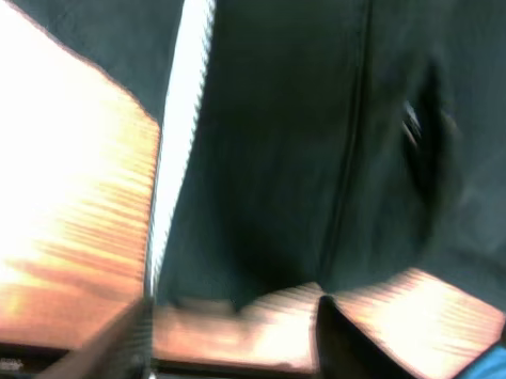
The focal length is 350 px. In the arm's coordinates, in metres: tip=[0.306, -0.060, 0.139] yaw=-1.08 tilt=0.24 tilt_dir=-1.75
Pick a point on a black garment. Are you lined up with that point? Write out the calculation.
Black garment: pixel (329, 205)
Spot straight below the gripper: (190, 110)
Error right in the picture ≈ 0.105 m
Error up in the picture ≈ -0.083 m
Picture right, in the arm's axes = (cos(yaw), sin(yaw)) = (cos(-1.08), sin(-1.08)) = (0.471, -0.882)
Picture up, in the arm's axes = (-sin(yaw), cos(yaw)) = (0.882, 0.471)
Move = error right * picture right + error up * picture up = 0.105 * (0.471, -0.882) + (-0.083) * (0.882, 0.471) = (-0.024, -0.132) m
Goal = tip + move = (0.306, -0.060) + (-0.024, -0.132) = (0.282, -0.192) m
Length of the move = sqrt((-0.024)^2 + (-0.132)^2) = 0.134 m
Lined up (within 0.02 m)? 0.134 >= 0.02, so no
